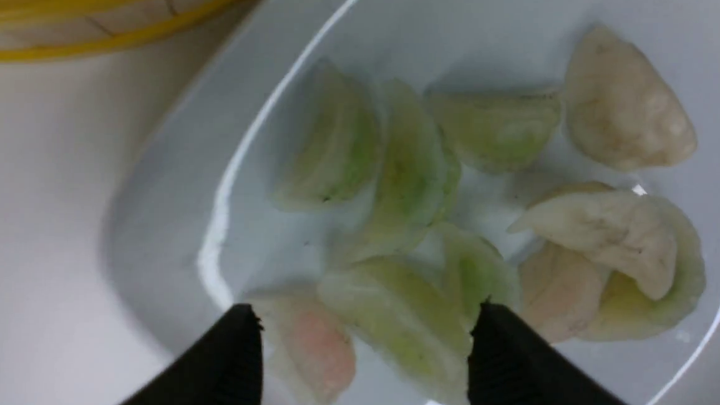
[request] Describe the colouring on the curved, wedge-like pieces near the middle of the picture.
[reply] They are pale whitish at some edges and blend into a soft green.
[request] Which is the more faraway one, the point at (503,250) or the point at (64,77)?
[reply] The point at (503,250).
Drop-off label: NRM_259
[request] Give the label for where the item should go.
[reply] NRM_259
[request] Is the green dumpling seen at (404,322) more distant from the camera than 13 cm?
[reply] Yes.
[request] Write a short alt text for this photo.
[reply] Dumpling-like pieces in green, cream and pink lie in a pale, shiny dish, with two black gripper fingers at the bottom edge.
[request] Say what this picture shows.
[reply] A slightly blurry view from above shows several dumpling-like pieces in a glossy pale dish, with dark gripper tips in front and part of a yellow object in the top left corner.
